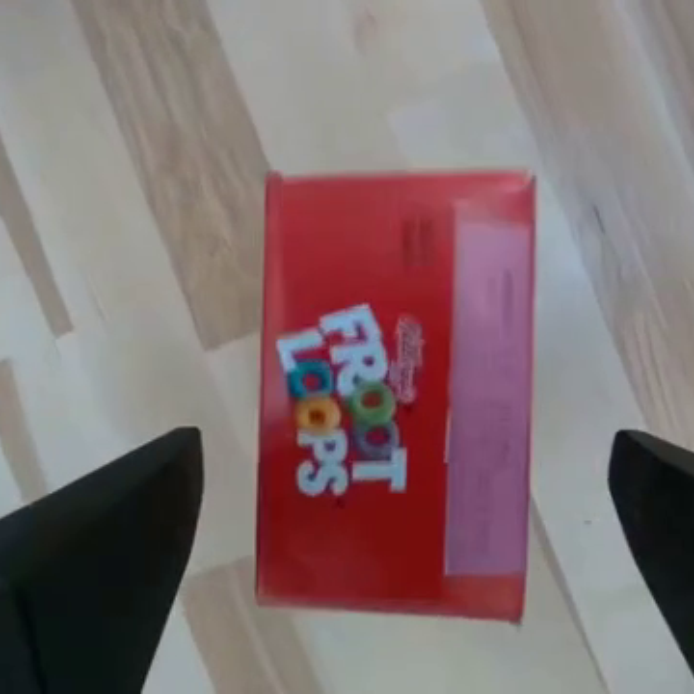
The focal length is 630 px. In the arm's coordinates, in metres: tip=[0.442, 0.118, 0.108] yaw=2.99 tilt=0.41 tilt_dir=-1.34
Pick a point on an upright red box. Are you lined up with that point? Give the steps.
Upright red box: at (396, 419)
Spot straight below the gripper: (413, 458)
Offset right in the picture ≈ -0.002 m
Offset up in the picture ≈ 0.008 m
Picture right, in the arm's axes = (cos(yaw), sin(yaw)) = (cos(2.99), sin(2.99)) = (-0.989, 0.151)
Picture up, in the arm's axes = (-sin(yaw), cos(yaw)) = (-0.151, -0.989)
Move = offset right × picture right + offset up × picture up = -0.002 × (-0.989, 0.151) + 0.008 × (-0.151, -0.989) = (0.001, -0.008) m
New position = tip + move = (0.442, 0.118) + (0.001, -0.008) = (0.443, 0.110) m
Distance to move = √(0.001² + (-0.008)²) = 0.008 m
Lined up (within 0.02 m)? 0.008 < 0.02, so yes
